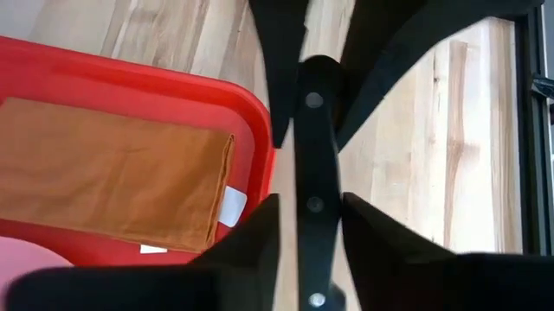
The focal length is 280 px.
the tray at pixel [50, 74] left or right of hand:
left
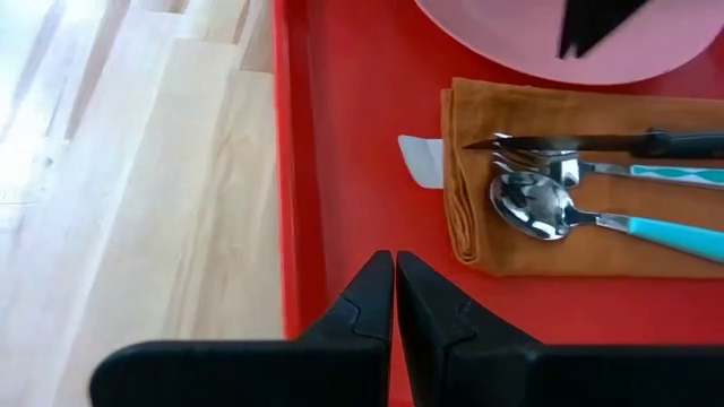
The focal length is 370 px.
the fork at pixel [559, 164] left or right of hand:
right
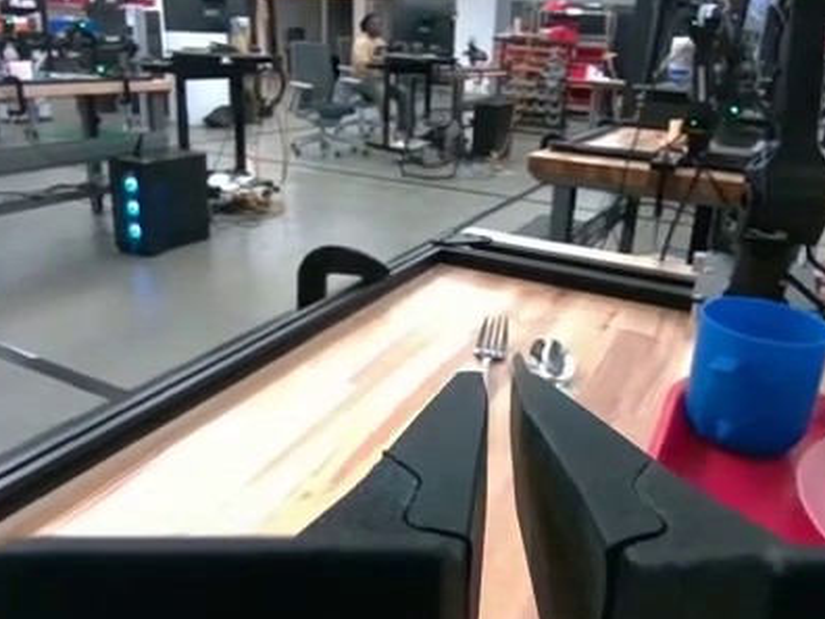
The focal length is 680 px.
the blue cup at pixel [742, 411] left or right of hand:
right
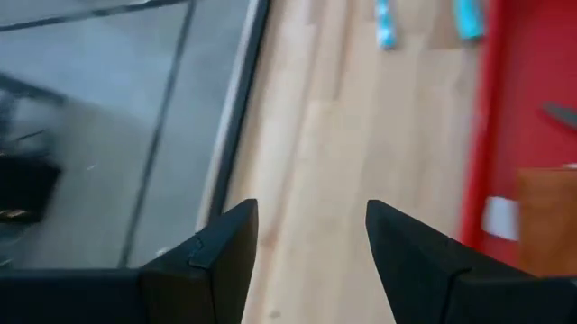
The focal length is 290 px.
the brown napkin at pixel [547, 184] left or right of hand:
right
